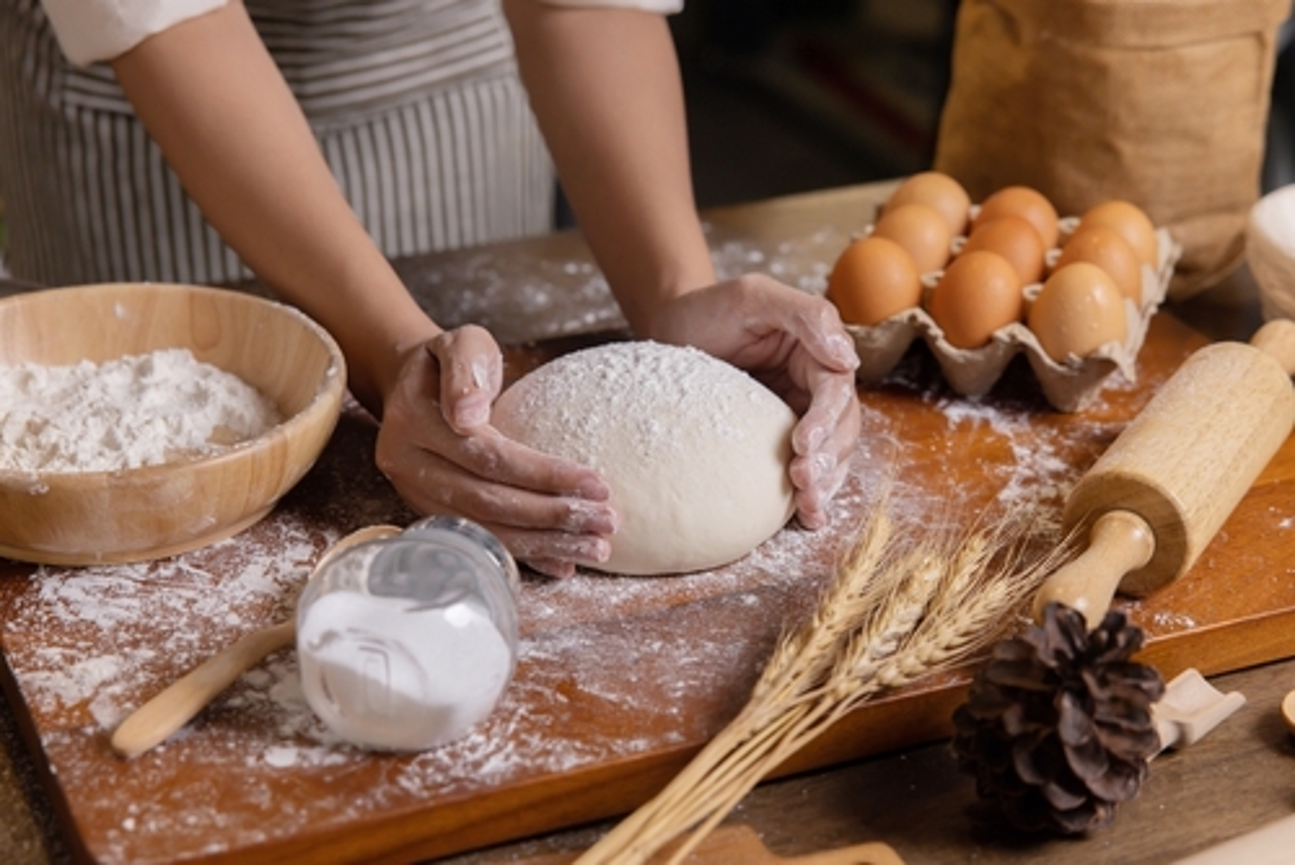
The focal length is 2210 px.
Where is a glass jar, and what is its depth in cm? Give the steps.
Position in the image: (410, 635)
Endpoints: (330, 729), (495, 539)
Span in the image = √((495 - 330)² + (729 - 539)²) = 252 px
Real span ≈ 10.8 cm
Distance = focal length × real span / span in the image = 2210 × 10.8 / 252 = 94.7 cm
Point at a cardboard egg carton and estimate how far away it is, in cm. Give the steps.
Position in the image: (1019, 340)
Endpoints: (861, 361), (1148, 322)
Span in the image = √((1148 - 861)² + (361 - 322)²) = 290 px
Real span ≈ 16.3 cm
Distance = focal length × real span / span in the image = 2210 × 16.3 / 290 = 124.2 cm
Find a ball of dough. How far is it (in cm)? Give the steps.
Position in the image: (664, 449)
Endpoints: (529, 374), (786, 519)
Span in the image = √((786 - 529)² + (519 - 374)²) = 295 px
Real span ≈ 14.7 cm
Distance = focal length × real span / span in the image = 2210 × 14.7 / 295 = 110.1 cm
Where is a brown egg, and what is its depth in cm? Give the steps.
Position in the image: (1078, 312)
Endpoints: (1042, 345), (1109, 280)
Span in the image = √((1109 - 1042)² + (345 - 280)²) = 93 px
Real span ≈ 5.2 cm
Distance = focal length × real span / span in the image = 2210 × 5.2 / 93 = 123.6 cm
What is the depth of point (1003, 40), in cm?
139.6
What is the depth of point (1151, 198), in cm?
138.9
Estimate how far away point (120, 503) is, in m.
1.035
